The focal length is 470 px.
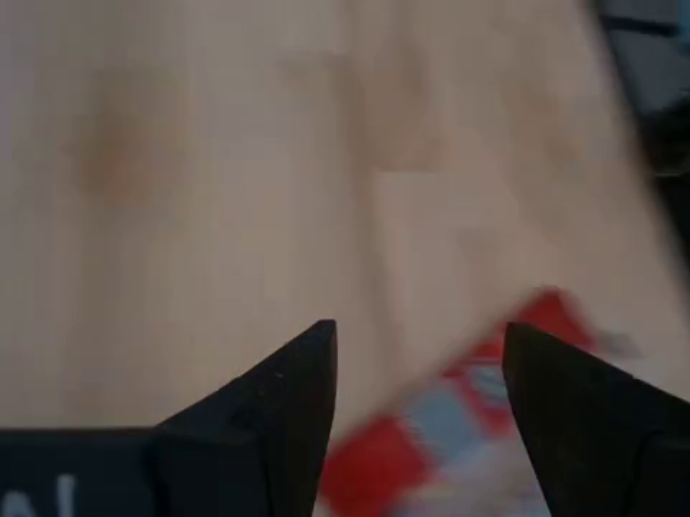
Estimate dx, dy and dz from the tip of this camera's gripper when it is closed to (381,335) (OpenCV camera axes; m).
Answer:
(-0.001, 0.016, 0.112)

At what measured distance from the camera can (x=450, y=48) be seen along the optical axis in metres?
0.296

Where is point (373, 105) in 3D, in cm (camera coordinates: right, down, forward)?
(1.7, -8.8, 26.7)

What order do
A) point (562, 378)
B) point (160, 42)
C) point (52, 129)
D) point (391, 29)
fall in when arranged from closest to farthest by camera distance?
point (562, 378)
point (52, 129)
point (160, 42)
point (391, 29)

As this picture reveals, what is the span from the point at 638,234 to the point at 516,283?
9.8cm

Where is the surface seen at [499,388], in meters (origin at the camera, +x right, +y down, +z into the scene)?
(0.071, 0.060, 0.209)

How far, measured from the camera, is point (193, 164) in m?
0.233

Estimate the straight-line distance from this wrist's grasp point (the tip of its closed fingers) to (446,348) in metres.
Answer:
0.122

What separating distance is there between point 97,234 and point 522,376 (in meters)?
0.192

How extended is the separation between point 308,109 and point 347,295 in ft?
0.349

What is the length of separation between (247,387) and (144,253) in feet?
0.526

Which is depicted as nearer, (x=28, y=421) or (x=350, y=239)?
(x=28, y=421)

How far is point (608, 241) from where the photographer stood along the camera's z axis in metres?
0.267

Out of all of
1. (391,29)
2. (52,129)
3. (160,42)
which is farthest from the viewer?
(391,29)

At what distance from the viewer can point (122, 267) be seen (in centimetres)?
20.9

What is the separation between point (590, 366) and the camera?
7.6 cm

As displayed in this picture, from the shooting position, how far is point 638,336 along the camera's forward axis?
0.249 m

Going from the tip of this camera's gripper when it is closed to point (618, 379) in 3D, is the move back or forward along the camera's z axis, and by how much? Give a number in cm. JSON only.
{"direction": "back", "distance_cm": 3.7}

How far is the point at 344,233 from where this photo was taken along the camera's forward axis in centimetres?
23.6

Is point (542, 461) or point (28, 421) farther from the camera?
point (28, 421)

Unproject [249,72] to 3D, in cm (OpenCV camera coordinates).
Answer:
(-5.1, -10.1, 25.8)

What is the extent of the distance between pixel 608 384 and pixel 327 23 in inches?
10.69

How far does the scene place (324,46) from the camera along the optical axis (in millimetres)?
275

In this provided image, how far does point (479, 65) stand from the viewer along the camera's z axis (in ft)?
0.969

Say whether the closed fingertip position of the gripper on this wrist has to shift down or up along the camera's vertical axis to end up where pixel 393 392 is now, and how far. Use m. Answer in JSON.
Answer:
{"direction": "down", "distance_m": 0.042}

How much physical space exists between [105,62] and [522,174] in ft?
0.765

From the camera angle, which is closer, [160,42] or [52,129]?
[52,129]
